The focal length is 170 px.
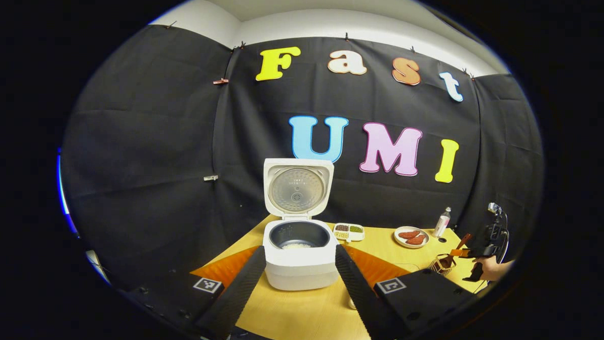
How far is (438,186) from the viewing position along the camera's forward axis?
70.3 centimetres

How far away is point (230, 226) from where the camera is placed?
1020mm

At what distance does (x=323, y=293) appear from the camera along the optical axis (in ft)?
1.143

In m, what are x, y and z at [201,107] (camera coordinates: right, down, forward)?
(-0.599, -0.435, 0.773)

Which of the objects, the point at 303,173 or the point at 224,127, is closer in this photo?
the point at 303,173

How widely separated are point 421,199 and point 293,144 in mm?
835

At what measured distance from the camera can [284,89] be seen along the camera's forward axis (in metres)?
0.847

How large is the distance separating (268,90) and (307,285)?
3.518 ft

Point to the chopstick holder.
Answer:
(441,263)

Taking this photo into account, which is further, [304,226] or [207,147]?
[207,147]

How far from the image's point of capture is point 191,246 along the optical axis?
735mm

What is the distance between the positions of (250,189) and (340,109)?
2.557 ft

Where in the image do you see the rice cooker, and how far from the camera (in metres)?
(300, 252), 0.362 metres

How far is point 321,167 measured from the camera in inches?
20.85

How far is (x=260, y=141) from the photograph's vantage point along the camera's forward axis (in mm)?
932

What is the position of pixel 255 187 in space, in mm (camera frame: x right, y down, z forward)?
(-301, 129, 1009)

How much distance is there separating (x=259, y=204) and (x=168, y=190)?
593 millimetres

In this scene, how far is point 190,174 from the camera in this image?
769 millimetres

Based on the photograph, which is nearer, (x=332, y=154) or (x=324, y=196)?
(x=324, y=196)
